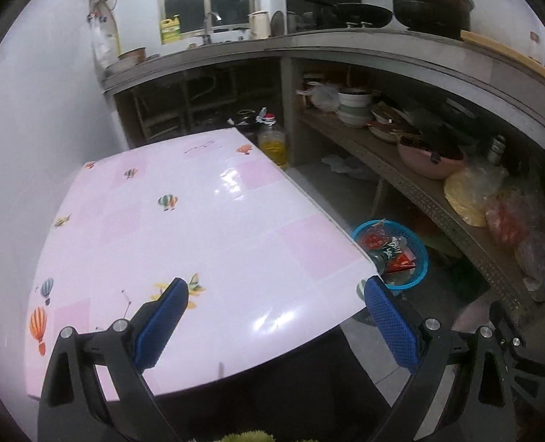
Question: Need to know how much deeper point (371, 241) is than point (104, 280).
Answer: 402mm

Question: Compare point (323, 145) with point (284, 69): which one is closer to the camera?
Answer: point (284, 69)

Question: What's the range from the camera to point (218, 144)?
Answer: 528mm

